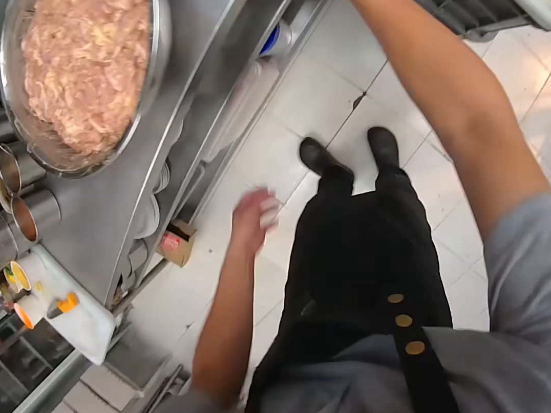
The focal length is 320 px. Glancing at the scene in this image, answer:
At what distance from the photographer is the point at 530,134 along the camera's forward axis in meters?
0.961

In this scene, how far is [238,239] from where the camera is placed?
541 millimetres

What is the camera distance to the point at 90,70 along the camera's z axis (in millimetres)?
348

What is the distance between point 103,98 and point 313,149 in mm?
893

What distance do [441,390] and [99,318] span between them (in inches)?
32.82

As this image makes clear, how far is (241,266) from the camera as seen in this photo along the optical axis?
0.513 meters

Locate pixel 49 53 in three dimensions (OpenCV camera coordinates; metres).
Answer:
(-0.340, -0.223, 0.344)

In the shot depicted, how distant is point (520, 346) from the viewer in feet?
0.456

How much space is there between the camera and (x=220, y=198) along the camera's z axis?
148.9 centimetres

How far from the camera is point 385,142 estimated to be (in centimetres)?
107.0

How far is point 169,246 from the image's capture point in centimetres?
125.8

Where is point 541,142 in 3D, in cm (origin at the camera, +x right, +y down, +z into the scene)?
(114.5, -23.6, 97.7)

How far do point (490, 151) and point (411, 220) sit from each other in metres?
0.463

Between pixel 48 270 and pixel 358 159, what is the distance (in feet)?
3.808

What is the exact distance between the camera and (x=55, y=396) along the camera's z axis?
1.267 metres

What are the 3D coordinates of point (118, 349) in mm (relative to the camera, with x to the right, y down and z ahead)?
(-1341, 1283, 2324)
